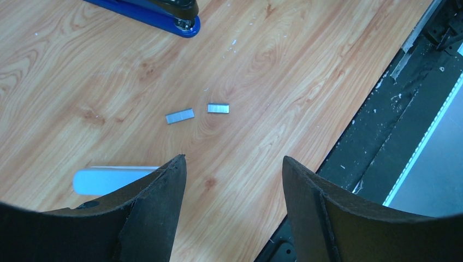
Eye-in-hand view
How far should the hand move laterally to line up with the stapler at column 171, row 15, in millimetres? left 78 millimetres
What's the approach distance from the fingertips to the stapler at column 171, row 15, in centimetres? 21.3 centimetres
